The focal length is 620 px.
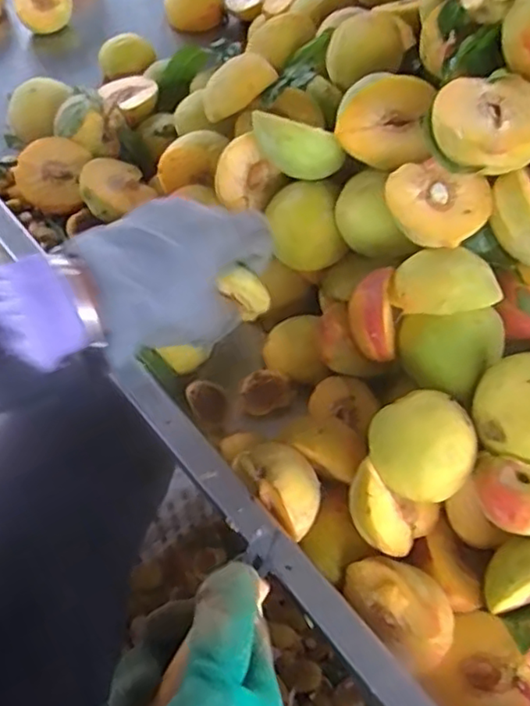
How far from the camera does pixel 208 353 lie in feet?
1.545

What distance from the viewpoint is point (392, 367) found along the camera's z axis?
1.364ft

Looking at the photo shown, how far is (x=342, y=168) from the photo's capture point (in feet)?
1.469

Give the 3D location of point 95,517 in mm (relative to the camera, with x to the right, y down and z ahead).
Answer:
(-134, 130, 486)

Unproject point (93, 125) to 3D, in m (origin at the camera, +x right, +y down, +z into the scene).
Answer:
(-0.146, -0.193, 0.536)

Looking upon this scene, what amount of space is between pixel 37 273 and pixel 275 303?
0.668 ft

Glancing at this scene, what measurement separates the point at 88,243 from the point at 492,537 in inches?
11.40

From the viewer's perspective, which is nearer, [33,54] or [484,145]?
[484,145]

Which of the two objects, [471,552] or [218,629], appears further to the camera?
[471,552]

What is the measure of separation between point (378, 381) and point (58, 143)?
336 millimetres

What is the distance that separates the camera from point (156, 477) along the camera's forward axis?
49.1 cm

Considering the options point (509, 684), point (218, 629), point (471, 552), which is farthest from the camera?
point (471, 552)

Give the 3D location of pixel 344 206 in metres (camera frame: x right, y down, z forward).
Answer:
(0.052, -0.096, 0.415)

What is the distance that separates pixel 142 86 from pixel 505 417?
0.460m

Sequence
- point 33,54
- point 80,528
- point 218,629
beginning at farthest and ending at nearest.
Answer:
point 33,54 > point 80,528 > point 218,629

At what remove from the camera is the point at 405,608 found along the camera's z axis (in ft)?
1.097

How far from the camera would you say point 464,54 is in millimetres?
420

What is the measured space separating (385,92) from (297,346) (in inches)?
6.95

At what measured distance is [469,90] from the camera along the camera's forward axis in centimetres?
36.8

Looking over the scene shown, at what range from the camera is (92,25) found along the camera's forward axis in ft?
2.331

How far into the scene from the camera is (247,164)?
1.512 ft

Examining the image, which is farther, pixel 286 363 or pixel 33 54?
pixel 33 54

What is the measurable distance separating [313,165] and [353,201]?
0.041m
